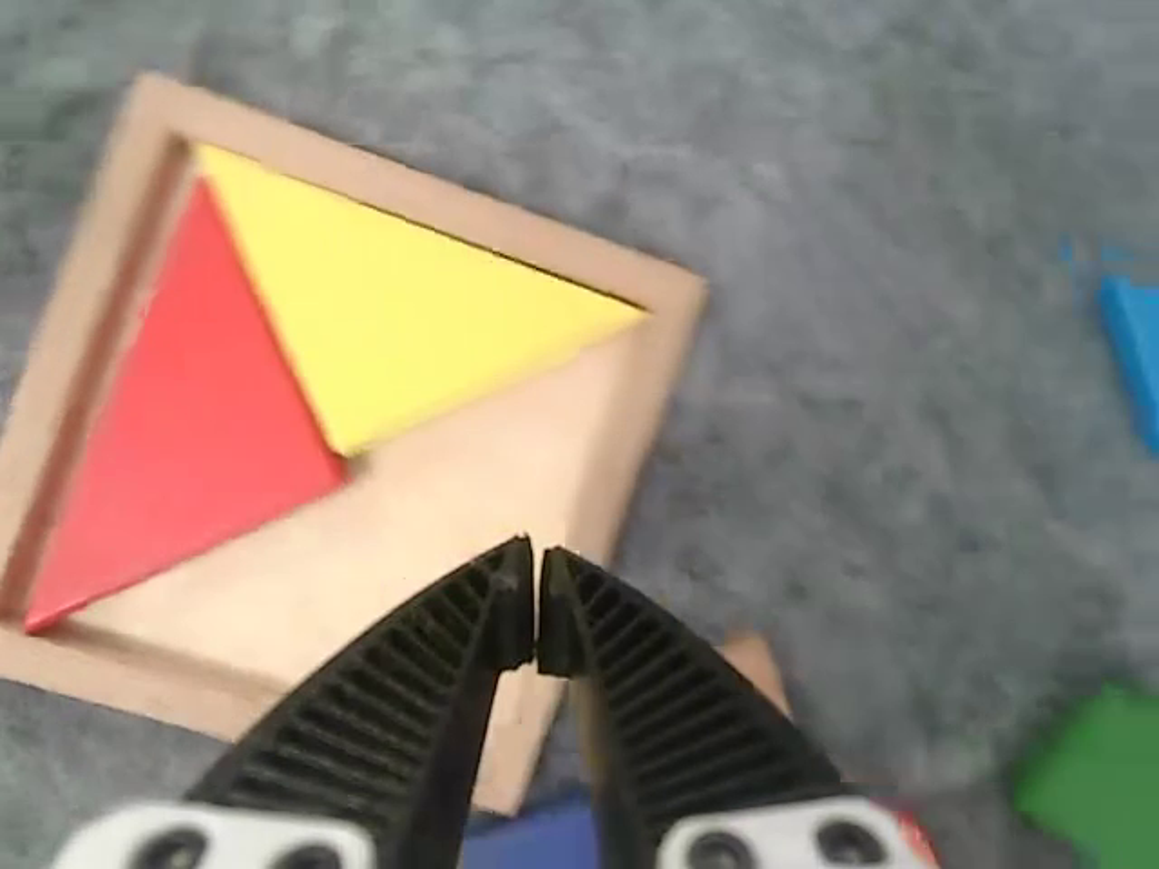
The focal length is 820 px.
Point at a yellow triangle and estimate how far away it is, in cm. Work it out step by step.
Pixel: (399, 297)
Opposite edges: (339, 449), (422, 227)
Size in pixels = sqrt((422 - 339)^2 + (449 - 227)^2) = 237 px
Actual size ≈ 4.8 cm
Distance from the camera = focal length * actual size / size in pixels = 820 * 4.8 / 237 = 16.6 cm
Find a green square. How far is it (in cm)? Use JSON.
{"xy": [1094, 779], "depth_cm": 18.0}
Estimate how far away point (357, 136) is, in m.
0.172
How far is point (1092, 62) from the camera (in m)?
0.186
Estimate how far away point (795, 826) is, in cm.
7.4
